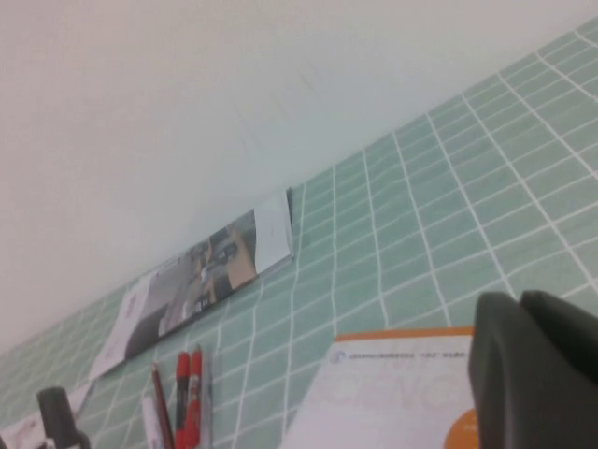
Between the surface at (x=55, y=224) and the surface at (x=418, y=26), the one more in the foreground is the surface at (x=418, y=26).
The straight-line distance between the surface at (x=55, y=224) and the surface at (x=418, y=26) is 24 inches.
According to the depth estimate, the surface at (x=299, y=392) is 18 inches from the camera.
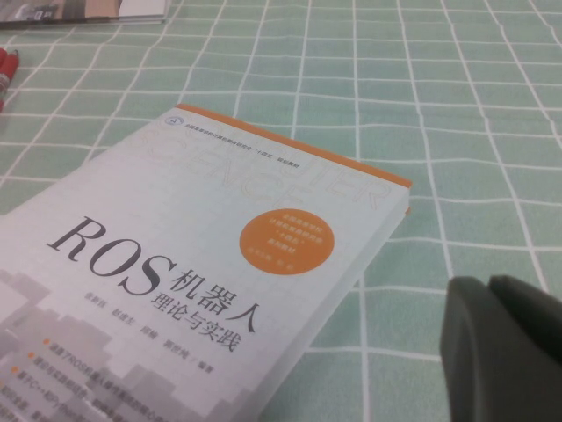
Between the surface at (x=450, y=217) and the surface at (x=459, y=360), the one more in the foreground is the surface at (x=459, y=360).
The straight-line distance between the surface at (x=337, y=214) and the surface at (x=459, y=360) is 8 inches.
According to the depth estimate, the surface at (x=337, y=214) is 12 inches from the camera.
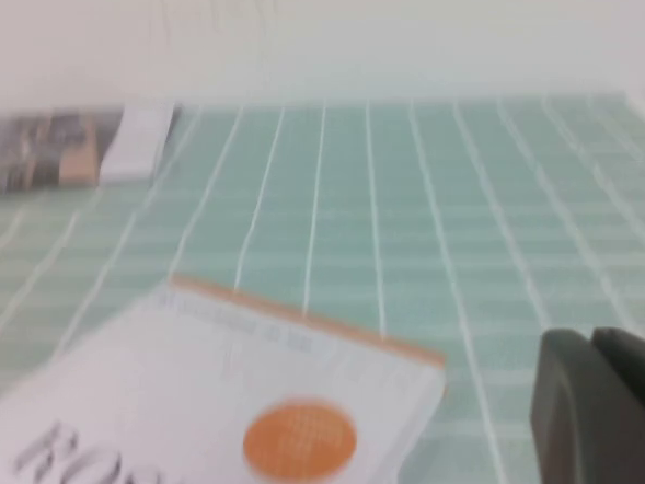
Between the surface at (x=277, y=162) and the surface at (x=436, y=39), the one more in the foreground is the surface at (x=277, y=162).
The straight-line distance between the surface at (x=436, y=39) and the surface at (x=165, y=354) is 19 inches.
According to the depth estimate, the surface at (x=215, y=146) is 26 inches from the camera.
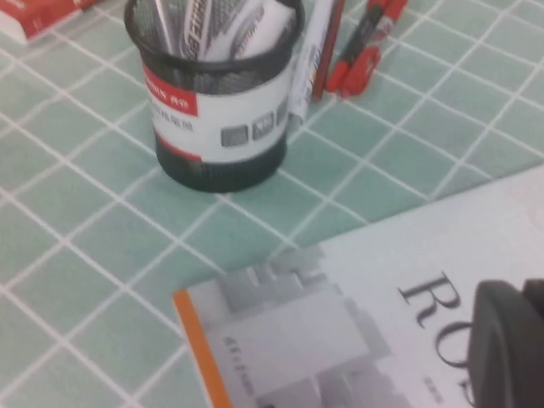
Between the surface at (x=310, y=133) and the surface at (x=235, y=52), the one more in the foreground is the surface at (x=235, y=52).
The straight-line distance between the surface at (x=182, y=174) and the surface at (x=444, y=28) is 10 inches.
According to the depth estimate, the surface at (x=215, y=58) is 12 inches from the camera.
